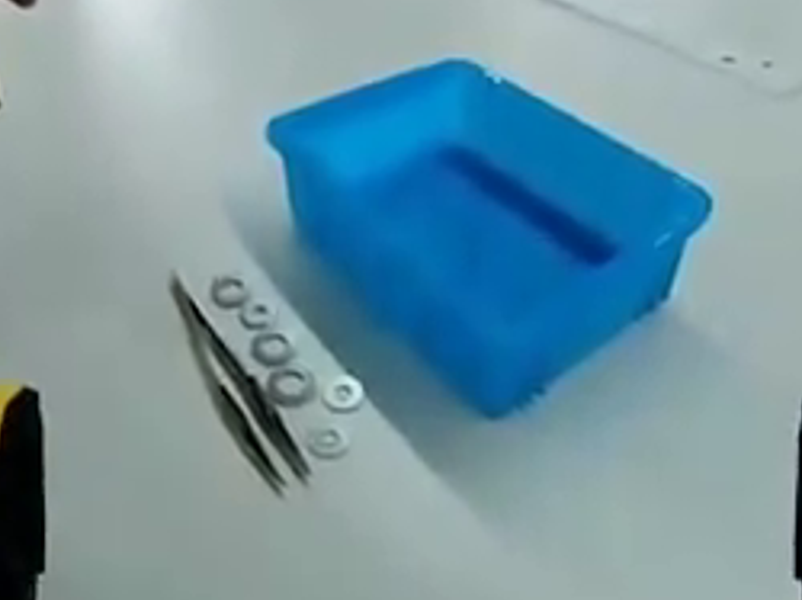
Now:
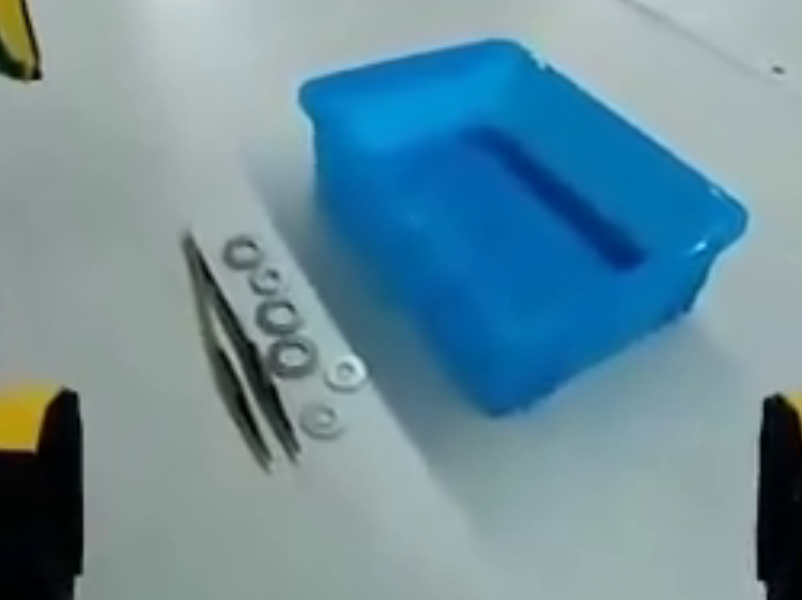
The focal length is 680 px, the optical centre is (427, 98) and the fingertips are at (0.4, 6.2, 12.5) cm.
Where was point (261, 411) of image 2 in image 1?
[269, 440]
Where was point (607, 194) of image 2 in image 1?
[575, 196]
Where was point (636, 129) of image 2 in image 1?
[596, 132]
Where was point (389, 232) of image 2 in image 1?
[371, 256]
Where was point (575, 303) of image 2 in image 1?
[556, 303]
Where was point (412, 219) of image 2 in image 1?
[392, 242]
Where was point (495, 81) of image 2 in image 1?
[455, 100]
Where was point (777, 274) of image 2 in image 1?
[748, 255]
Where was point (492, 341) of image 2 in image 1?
[482, 349]
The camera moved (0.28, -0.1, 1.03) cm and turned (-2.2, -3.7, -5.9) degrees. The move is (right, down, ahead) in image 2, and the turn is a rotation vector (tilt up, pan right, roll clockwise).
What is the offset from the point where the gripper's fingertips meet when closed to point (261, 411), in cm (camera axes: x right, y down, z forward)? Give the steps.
Same point in image 1: (269, 440)
Lens distortion: too large to triangulate
Depth ≈ 21.4 cm
Right of the camera ≈ -5.8 cm
Down from the camera ≈ 10.9 cm
From the fingertips = (right, down, depth) - fingertips = (-5.8, 10.9, 21.4) - (0.4, 6.2, 12.5) = (-6.2, 4.7, 8.9) cm
Is that point where the fingertips would close? no
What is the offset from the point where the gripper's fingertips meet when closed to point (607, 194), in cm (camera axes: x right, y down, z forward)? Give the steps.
Same point in image 1: (575, 196)
Lens distortion: small
With the camera's turn undone = (575, 196) rotated by (2.2, 3.7, 5.9) degrees = (611, 188)
Disparity in y = 188 - 194 = -6 px, too small to triangulate
Depth ≈ 30.5 cm
Right of the camera ≈ 8.4 cm
Down from the camera ≈ 4.5 cm
From the fingertips = (right, down, depth) - fingertips = (8.4, 4.5, 30.5) - (0.4, 6.2, 12.5) = (8.0, -1.7, 18.0) cm
Is that point where the fingertips would close? no
